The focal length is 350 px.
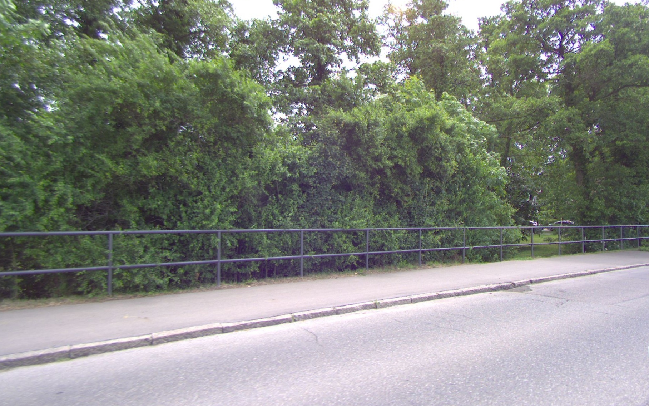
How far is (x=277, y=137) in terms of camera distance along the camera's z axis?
8967 millimetres

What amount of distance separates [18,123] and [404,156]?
28.7ft

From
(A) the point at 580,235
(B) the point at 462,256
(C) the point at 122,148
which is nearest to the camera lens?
(C) the point at 122,148

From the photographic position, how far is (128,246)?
664 centimetres

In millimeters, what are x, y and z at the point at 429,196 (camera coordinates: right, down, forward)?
(3628, -215, 12186)

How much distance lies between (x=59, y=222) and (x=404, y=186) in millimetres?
8216

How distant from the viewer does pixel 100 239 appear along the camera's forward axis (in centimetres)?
673

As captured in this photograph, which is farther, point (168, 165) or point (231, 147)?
point (231, 147)

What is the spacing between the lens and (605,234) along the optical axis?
18586 millimetres

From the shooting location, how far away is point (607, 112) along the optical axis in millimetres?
16885

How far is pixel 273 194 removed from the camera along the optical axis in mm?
8919

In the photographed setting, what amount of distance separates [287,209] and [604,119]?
1714 centimetres

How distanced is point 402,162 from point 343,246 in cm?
376

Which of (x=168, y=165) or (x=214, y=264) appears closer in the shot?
(x=168, y=165)

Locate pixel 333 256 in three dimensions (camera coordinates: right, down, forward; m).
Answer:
(0.25, 1.32, 9.04)

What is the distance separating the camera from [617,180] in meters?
18.3

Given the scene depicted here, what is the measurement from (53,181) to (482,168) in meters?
11.8

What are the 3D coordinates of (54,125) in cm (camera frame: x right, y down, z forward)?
(-464, -128, 605)

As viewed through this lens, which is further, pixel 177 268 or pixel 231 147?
pixel 231 147

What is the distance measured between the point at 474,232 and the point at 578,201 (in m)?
11.4

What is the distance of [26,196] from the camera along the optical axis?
5.96 meters

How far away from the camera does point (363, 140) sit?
31.2 feet

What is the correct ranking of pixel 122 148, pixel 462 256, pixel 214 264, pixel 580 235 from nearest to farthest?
pixel 122 148, pixel 214 264, pixel 462 256, pixel 580 235
